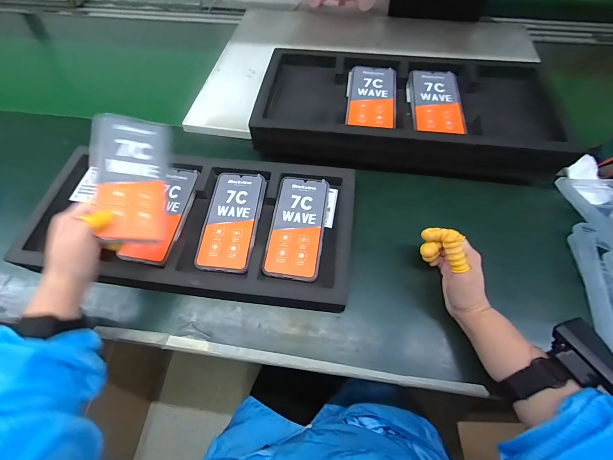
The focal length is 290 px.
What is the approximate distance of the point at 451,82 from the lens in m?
0.502

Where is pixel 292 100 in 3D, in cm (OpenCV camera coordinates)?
(-2.4, -21.3, 47.3)

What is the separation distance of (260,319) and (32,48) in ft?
4.765

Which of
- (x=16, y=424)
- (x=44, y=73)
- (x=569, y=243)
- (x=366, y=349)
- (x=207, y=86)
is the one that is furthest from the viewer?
(x=44, y=73)

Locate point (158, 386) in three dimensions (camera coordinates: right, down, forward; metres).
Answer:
(-0.511, 0.538, 0.977)

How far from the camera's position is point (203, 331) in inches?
15.00

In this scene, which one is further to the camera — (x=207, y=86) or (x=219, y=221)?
(x=207, y=86)

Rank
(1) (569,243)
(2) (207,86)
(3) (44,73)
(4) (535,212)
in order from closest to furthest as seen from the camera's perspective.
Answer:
(1) (569,243) < (4) (535,212) < (2) (207,86) < (3) (44,73)

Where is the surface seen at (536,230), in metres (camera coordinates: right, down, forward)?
(0.359, 0.002, 0.463)

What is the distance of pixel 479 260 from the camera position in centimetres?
34.9

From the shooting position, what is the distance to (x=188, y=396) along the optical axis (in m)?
0.934

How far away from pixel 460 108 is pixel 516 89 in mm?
129

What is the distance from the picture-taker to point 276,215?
43.6 centimetres

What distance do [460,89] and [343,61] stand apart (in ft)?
0.680

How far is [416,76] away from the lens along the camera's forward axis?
0.508 m

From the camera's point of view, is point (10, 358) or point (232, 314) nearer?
point (10, 358)

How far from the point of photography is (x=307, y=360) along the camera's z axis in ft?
1.193

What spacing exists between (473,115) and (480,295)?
0.959 feet

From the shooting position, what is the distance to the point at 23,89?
1.141m

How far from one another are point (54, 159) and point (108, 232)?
15.42 inches

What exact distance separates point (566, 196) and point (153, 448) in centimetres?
124.3

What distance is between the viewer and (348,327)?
38.4cm

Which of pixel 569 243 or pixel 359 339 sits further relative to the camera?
pixel 569 243
